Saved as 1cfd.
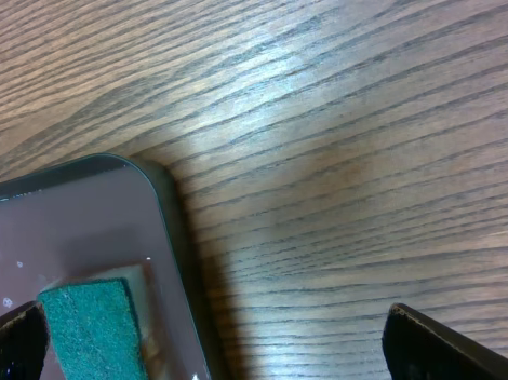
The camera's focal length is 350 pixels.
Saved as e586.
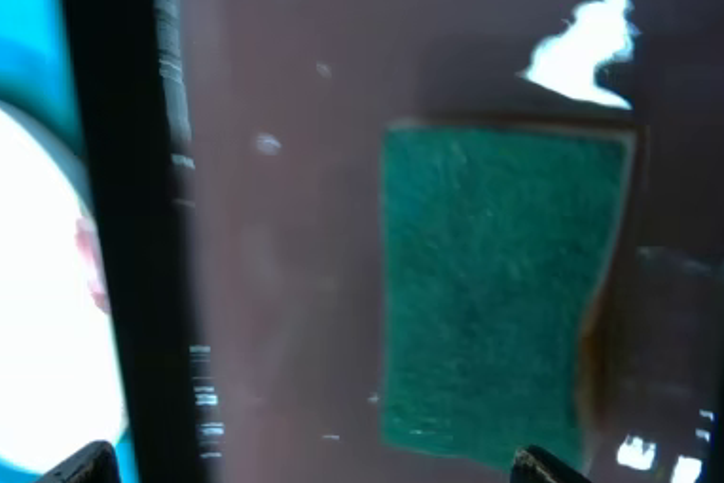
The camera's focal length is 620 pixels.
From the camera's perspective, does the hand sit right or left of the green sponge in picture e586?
Left

